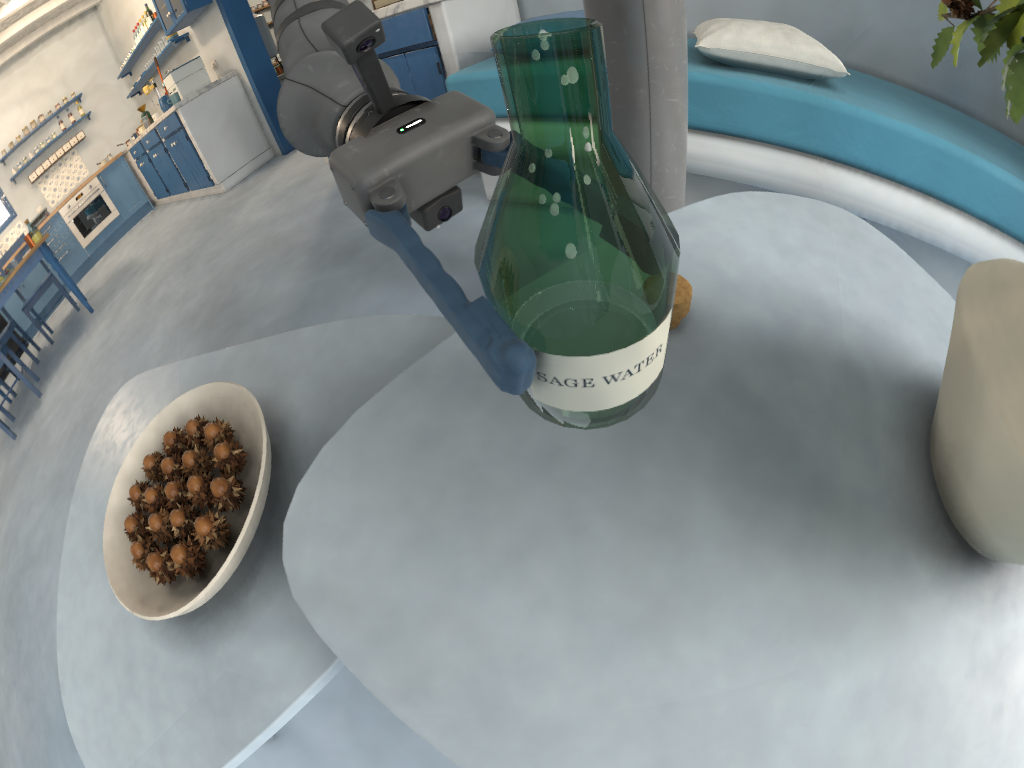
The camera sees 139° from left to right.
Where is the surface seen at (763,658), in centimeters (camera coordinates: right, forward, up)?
(14.2, 17.4, -15.5)

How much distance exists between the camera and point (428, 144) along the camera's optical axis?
0.21 meters

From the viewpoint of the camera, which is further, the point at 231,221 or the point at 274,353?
the point at 231,221

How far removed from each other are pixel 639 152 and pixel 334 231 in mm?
1405

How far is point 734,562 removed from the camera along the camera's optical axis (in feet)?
0.70

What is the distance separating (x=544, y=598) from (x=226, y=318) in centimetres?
163.8

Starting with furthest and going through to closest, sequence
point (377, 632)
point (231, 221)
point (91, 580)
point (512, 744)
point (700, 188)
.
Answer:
point (231, 221)
point (700, 188)
point (91, 580)
point (377, 632)
point (512, 744)

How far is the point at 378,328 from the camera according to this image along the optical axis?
0.49 m

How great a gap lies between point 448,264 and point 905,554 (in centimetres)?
125.0

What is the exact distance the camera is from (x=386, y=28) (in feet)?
3.79

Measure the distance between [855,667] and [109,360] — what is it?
8.721 feet

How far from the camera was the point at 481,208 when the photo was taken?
4.688 ft

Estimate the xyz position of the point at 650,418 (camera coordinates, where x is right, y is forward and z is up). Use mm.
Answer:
(97, 285, -24)

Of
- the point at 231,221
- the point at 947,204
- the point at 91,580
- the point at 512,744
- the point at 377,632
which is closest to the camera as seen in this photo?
the point at 512,744

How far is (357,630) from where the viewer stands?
0.23 meters

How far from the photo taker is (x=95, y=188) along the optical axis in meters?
2.73

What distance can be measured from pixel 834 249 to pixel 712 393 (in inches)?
10.79

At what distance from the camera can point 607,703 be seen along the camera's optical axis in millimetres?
180

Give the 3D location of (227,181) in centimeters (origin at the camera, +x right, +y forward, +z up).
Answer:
(-229.5, 260.6, 163.4)

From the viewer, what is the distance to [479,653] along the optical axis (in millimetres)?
210

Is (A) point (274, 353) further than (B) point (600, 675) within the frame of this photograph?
Yes

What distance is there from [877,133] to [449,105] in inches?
39.75
